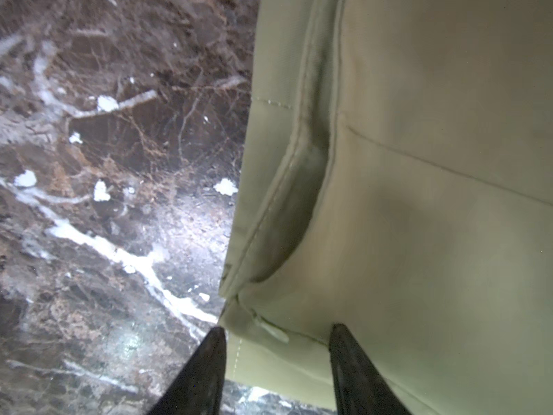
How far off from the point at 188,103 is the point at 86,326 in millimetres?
134

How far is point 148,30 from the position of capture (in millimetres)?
98

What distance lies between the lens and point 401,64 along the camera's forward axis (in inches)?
3.48

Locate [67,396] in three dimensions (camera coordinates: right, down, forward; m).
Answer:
(-0.133, 0.113, 0.150)

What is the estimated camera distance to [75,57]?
0.103 meters

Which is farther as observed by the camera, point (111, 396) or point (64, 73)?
point (111, 396)

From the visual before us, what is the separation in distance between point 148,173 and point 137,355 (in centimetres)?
10.3

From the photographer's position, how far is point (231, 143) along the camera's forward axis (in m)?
0.107

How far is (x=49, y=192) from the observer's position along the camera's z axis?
11.8 centimetres

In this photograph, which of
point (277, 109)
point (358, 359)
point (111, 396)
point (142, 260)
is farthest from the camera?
point (111, 396)

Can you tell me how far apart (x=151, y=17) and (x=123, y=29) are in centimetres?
1.4

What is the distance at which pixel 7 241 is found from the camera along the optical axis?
0.127 meters

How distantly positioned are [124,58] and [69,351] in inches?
6.23

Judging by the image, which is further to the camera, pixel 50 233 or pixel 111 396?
pixel 111 396

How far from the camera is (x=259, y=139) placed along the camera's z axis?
10.4 cm

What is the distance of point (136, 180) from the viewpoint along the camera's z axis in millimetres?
114

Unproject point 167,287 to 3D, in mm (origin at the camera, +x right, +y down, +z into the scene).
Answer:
(-59, 40, 126)

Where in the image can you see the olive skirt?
(450,215)
